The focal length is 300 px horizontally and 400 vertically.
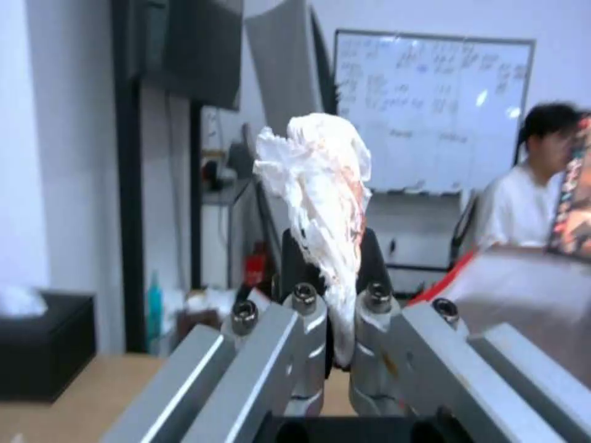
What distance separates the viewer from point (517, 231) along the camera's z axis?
61.21 inches

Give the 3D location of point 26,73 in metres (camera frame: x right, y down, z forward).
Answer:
(-0.473, -0.192, 0.520)

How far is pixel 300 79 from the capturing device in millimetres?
1420

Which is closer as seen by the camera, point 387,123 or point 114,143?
point 114,143

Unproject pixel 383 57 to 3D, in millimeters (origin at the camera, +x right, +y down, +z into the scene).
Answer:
(717, -1019, 2499)

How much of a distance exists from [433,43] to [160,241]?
2451 millimetres

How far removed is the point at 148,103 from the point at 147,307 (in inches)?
18.66

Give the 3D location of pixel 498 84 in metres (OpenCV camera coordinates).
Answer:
(1.721, -0.876, 2.567)

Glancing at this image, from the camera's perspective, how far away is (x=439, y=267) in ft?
9.549

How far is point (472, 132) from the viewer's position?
2.642m

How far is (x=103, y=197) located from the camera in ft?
2.404

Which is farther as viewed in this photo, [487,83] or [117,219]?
[487,83]

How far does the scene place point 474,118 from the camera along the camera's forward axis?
2.618m

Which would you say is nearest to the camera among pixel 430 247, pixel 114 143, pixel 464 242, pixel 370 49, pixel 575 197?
pixel 114 143

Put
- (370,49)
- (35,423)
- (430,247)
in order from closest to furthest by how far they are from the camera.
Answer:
(35,423), (370,49), (430,247)

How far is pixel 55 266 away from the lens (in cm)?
60.2

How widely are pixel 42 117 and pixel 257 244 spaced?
7.860 feet

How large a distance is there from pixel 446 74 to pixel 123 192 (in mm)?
2640

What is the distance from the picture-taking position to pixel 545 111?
1.482m

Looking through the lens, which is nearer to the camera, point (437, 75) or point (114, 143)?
point (114, 143)

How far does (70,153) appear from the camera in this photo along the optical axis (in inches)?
24.46

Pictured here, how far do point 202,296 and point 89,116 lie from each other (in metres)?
0.610

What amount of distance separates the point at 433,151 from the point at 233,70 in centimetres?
205.4
